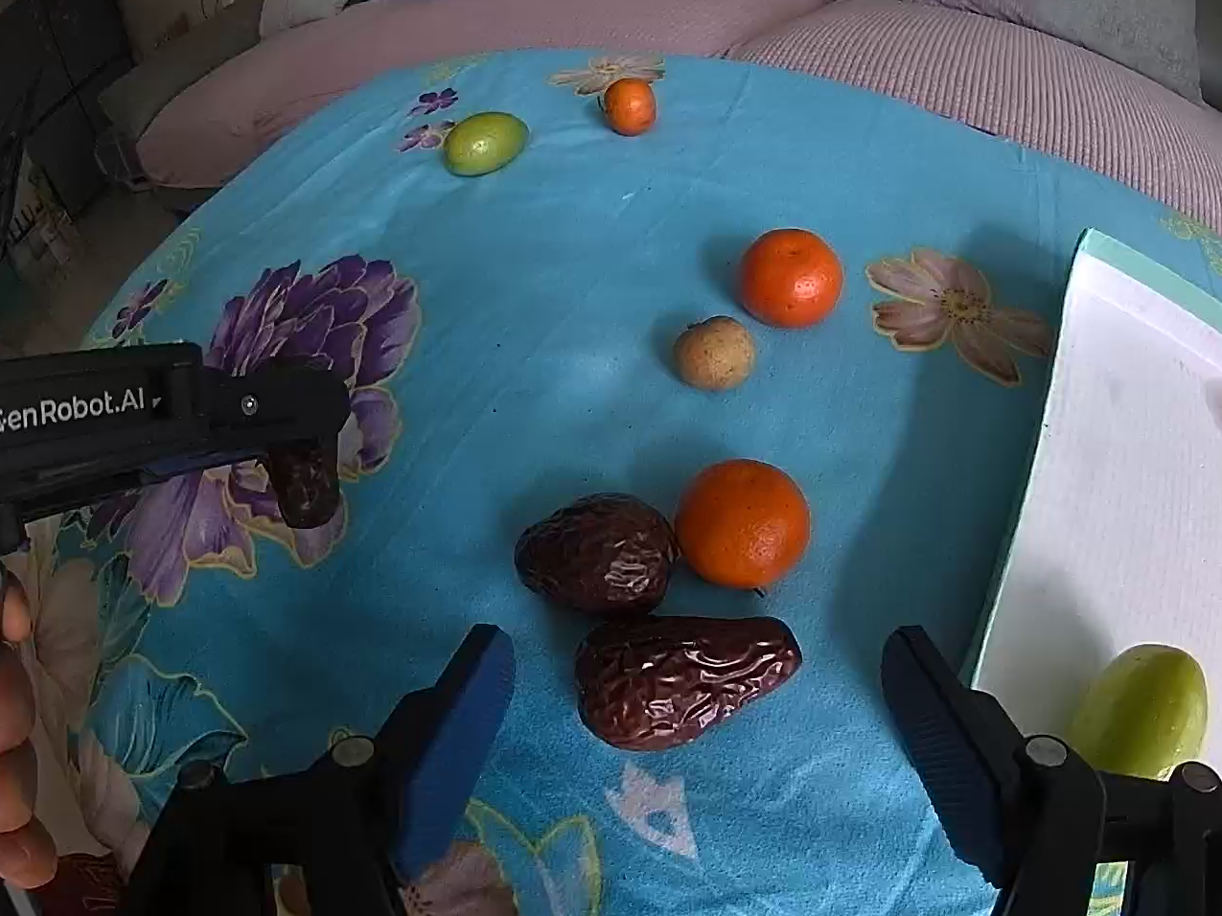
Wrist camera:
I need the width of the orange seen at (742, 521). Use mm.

35 mm

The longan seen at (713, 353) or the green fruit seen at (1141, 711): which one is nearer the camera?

the green fruit

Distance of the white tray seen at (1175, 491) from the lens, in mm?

167 mm

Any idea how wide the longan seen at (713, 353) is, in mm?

28 mm

